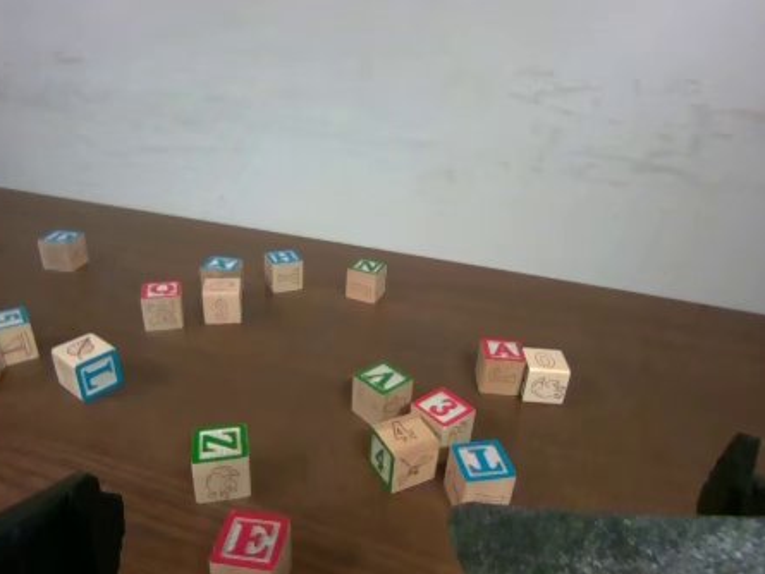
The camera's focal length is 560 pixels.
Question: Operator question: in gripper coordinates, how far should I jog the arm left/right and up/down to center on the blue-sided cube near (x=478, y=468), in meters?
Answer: right: 0.052 / down: 0.141

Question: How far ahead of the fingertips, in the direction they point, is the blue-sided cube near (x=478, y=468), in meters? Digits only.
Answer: 0.173

